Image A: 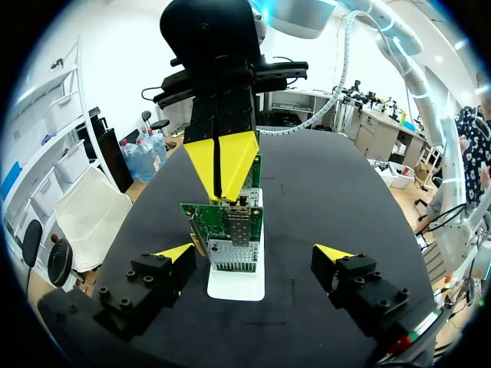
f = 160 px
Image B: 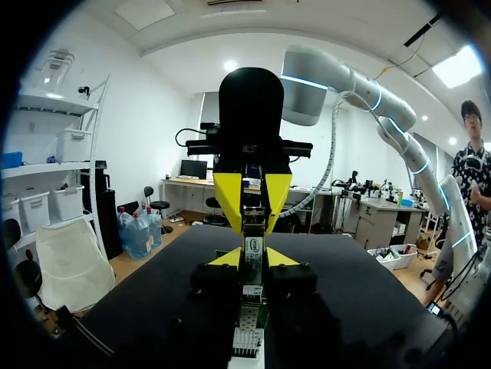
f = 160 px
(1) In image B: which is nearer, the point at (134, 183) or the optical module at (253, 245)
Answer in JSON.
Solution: {"result": "optical module at (253, 245)"}
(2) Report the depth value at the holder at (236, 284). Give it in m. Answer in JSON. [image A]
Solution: {"result_m": 0.196}
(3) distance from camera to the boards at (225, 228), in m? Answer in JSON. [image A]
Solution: {"result_m": 0.131}
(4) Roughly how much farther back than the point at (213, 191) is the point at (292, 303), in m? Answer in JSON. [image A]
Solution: {"result_m": 0.085}
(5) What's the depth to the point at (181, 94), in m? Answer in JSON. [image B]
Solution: {"result_m": 2.551}
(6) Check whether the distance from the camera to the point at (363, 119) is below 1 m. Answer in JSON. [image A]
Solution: {"result": false}
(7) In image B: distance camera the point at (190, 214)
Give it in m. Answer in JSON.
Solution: {"result_m": 3.057}
